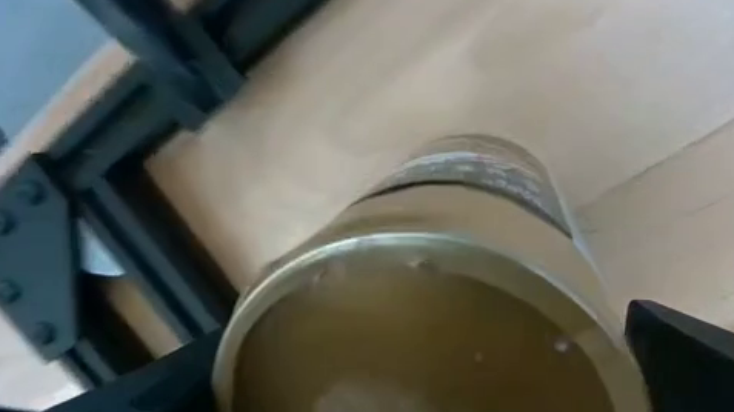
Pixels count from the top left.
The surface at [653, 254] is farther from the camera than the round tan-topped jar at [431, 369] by 8.9 cm.
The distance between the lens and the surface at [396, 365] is 6.9 cm.
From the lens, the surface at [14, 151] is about 20.9 cm away.
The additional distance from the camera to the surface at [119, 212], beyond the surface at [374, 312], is 11.6 cm.
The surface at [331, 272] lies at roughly 6.7 cm from the camera.
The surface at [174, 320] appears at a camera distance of 19.1 cm.
